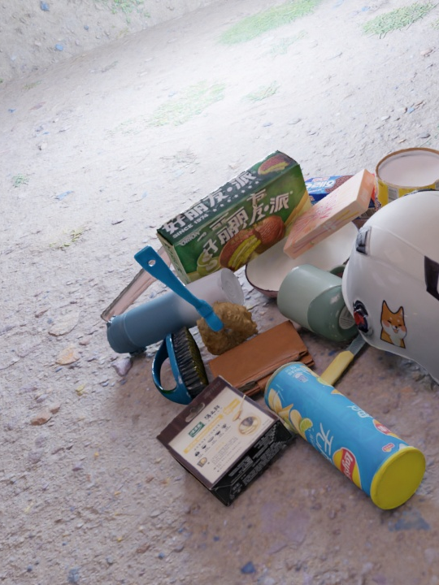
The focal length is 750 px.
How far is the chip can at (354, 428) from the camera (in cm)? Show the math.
Edge pixels: (275, 371), (414, 493)
True size across the line of sight ≈ 20.8 cm
Size in the image = √((414 − 275)² + (493 − 371)²) = 185 px
Depth = focal length × true size ÷ size in the image = 750 × 20.8 ÷ 185 = 84.3 cm
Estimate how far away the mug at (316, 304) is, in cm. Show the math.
Edge pixels: (278, 291), (357, 332)
True size across the line of sight ≈ 12.3 cm
Size in the image = √((357 − 278)² + (332 − 291)²) = 89 px
Depth = focal length × true size ÷ size in the image = 750 × 12.3 ÷ 89 = 103.7 cm
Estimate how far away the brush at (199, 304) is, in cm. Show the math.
Edge pixels: (148, 246), (243, 340)
True size across the line of sight ≈ 17.8 cm
Size in the image = √((243 − 148)² + (340 − 246)²) = 134 px
Depth = focal length × true size ÷ size in the image = 750 × 17.8 ÷ 134 = 99.6 cm
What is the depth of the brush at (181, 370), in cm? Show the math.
Edge pixels: (183, 328), (183, 404)
True size across the line of sight ≈ 10.7 cm
Size in the image = 404 − 328 = 76 px
Depth = focal length × true size ÷ size in the image = 750 × 10.7 ÷ 76 = 105.6 cm
